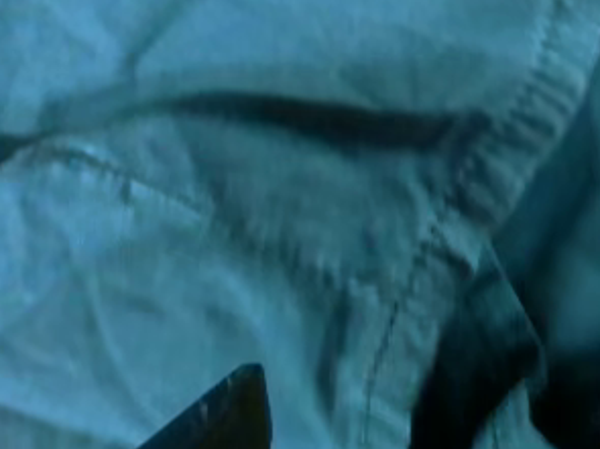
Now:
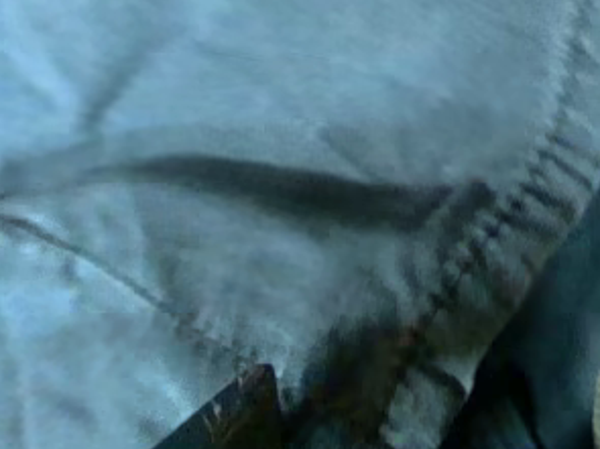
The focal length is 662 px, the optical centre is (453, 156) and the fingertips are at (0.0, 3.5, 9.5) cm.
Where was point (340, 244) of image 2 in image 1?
[367, 162]
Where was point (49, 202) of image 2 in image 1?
[102, 135]
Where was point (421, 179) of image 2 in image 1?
[428, 109]
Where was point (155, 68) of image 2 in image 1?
[189, 18]
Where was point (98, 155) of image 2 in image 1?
[133, 94]
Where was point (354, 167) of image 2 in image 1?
[371, 100]
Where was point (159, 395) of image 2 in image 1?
[220, 287]
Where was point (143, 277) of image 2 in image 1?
[195, 195]
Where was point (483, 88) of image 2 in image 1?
[481, 35]
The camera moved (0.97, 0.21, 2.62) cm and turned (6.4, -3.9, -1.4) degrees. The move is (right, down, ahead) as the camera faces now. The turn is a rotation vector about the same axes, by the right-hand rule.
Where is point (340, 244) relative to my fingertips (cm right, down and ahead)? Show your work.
Match in image 1: (367, 162)
Lens distortion: small
With the camera's turn undone = (367, 162) rotated by (-6.4, 3.9, 1.4) degrees = (411, 235)
Parallax in x = 411 − 340 = 71 px
Pixels from centre = 411 − 453 = -42 px
Depth = (focal length × move right − pixels from centre × move ahead) ÷ parallax = (662 × 0.97 − (-42) × 2.62) ÷ 71 = (642.14 − (-110.04)) ÷ 71 = 752.18 ÷ 71 = 10.6 cm
Right of the camera = (x − centre x) × depth ÷ focal length = (340 − 453) × 10.6 ÷ 662 = -1.8 cm
Down from the camera = (y − centre y) × depth ÷ focal length = (244 − 156) × 10.6 ÷ 662 = 1.4 cm
Offset = (right, down, depth) − fingertips = (-1.8, 1.4, 10.6) − (0.0, 3.5, 9.5) = (-1.8, -2.1, 1.1) cm
Between the fingers? no
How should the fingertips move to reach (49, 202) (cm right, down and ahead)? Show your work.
Match in image 1: (102, 135)
Lens distortion: small
With the camera's turn undone = (102, 135) rotated by (-6.4, 3.9, 1.4) degrees = (157, 201)
Parallax in x = 157 − 49 = 108 px
Pixels from centre = 157 − 453 = -296 px
Depth = (focal length × move right − pixels from centre × move ahead) ÷ parallax = (662 × 0.97 − (-296) × 2.62) ÷ 108 = (642.14 − (-775.52)) ÷ 108 = 1417.66 ÷ 108 = 13.1 cm
Right of the camera = (x − centre x) × depth ÷ focal length = (49 − 453) × 13.1 ÷ 662 = -8.0 cm
Down from the camera = (y − centre y) × depth ÷ focal length = (202 − 156) × 13.1 ÷ 662 = 0.9 cm
Offset = (right, down, depth) − fingertips = (-8.0, 0.9, 13.1) − (0.0, 3.5, 9.5) = (-8.0, -2.6, 3.6) cm
Between the fingers? no
